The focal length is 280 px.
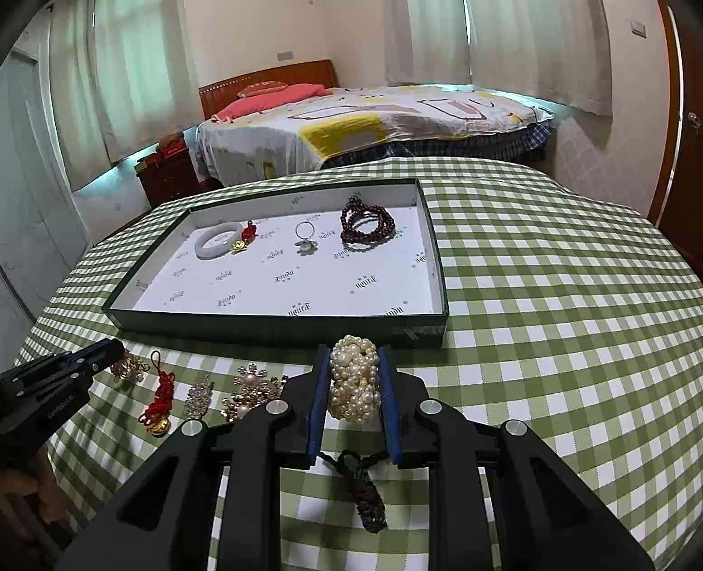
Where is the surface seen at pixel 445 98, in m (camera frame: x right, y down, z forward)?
(0.420, -0.843, 0.996)

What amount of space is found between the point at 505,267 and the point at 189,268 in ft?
1.125

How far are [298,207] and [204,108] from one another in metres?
2.392

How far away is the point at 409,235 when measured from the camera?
0.279 metres

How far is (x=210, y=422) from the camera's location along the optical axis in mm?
153

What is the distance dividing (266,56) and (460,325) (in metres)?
2.958

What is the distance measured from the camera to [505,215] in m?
0.295

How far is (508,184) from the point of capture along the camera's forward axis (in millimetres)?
345

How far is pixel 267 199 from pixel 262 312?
18.3 cm

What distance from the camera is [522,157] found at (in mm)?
1075

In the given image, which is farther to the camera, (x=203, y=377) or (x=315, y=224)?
(x=315, y=224)

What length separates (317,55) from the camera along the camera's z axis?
215.7 cm

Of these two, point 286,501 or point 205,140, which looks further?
point 205,140

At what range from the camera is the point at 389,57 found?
1642 millimetres

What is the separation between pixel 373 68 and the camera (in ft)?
6.358

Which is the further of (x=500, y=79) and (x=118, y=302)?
(x=500, y=79)

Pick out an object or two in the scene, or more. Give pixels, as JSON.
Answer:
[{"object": "pearl bracelet", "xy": [355, 383]}]

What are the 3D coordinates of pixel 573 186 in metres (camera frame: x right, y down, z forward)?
(1.300, -0.581, 1.174)
